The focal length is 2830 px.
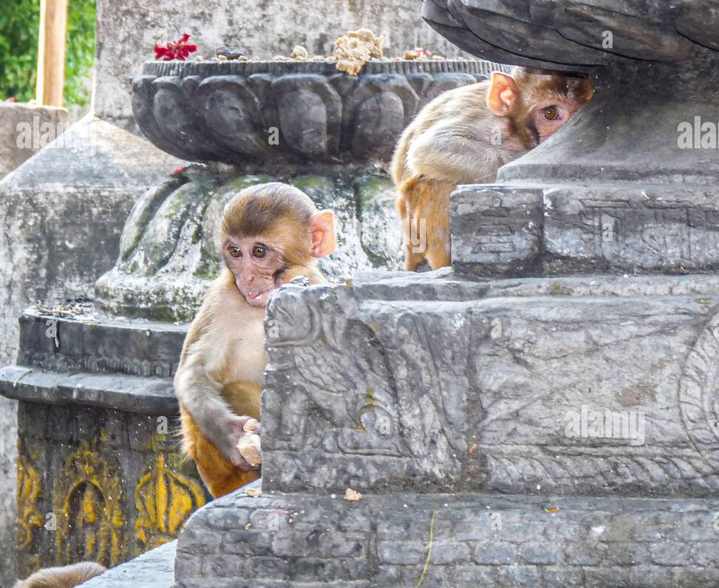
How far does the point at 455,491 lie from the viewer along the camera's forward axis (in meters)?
4.52

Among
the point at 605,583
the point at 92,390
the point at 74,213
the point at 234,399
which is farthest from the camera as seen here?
the point at 74,213

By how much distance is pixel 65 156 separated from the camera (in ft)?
35.8

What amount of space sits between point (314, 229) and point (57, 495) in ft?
8.84

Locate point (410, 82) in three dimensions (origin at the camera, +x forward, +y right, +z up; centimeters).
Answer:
(892, 16, 67)

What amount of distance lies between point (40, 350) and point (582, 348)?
500cm

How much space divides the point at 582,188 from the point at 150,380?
4.04 m

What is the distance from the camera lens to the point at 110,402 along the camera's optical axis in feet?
27.8

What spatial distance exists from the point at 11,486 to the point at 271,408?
20.5ft

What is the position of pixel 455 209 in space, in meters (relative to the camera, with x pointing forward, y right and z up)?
(4.77, 0.16, 0.14)

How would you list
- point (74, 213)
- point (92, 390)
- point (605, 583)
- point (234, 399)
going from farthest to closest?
point (74, 213) > point (92, 390) > point (234, 399) > point (605, 583)

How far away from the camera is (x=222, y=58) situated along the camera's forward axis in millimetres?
9279

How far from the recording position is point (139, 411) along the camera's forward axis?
27.6 feet

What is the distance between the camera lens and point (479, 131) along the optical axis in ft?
25.0

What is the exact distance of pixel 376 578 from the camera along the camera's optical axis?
443 centimetres

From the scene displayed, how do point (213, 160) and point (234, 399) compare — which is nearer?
point (234, 399)

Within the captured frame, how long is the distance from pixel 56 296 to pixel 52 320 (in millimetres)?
1447

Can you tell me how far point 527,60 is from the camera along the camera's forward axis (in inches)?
204

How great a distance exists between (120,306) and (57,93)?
7.23 m

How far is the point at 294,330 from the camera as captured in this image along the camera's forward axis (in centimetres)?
455

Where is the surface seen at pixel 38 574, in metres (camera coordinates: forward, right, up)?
(7.01, -0.80, -0.69)

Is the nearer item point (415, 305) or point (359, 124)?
point (415, 305)

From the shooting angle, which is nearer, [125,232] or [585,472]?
[585,472]
